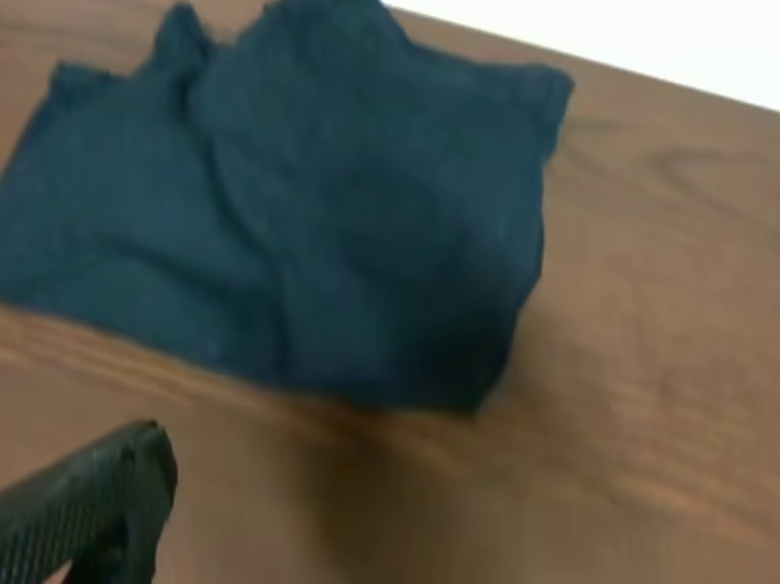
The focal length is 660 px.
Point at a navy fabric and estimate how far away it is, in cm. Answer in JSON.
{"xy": [267, 199], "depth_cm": 34.5}
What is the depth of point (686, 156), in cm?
49.1
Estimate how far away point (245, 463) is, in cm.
30.2
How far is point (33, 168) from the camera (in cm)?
31.4
